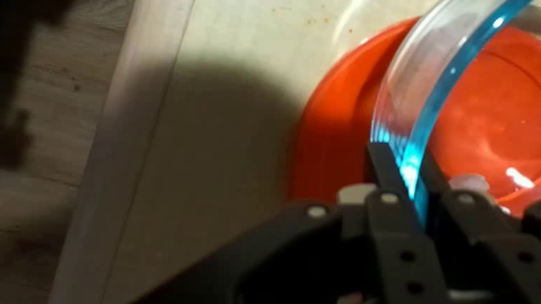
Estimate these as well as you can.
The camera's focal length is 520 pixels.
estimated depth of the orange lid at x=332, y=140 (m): 0.25
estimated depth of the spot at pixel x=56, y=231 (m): 1.16
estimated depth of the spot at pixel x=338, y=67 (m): 0.24
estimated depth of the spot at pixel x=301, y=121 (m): 0.25
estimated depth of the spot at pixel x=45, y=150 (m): 1.10
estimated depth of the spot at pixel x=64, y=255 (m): 0.27
